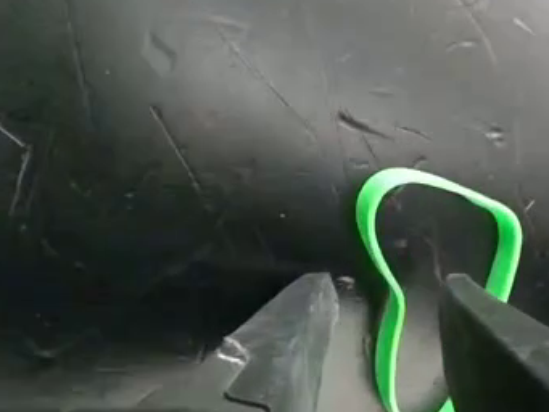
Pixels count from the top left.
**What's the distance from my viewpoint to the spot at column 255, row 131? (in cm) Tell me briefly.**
Somewhere near 9.3 cm.

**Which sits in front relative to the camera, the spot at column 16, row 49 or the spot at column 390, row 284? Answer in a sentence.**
The spot at column 16, row 49 is closer to the camera.

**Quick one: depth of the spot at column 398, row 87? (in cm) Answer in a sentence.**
Its depth is about 10.2 cm.

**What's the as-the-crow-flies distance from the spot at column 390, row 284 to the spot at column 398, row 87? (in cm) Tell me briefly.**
~4.1 cm

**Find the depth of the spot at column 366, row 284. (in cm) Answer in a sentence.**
It's 10.9 cm away.

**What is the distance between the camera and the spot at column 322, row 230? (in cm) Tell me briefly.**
Approximately 10.2 cm.

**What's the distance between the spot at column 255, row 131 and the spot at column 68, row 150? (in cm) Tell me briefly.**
Roughly 3.0 cm in a straight line.

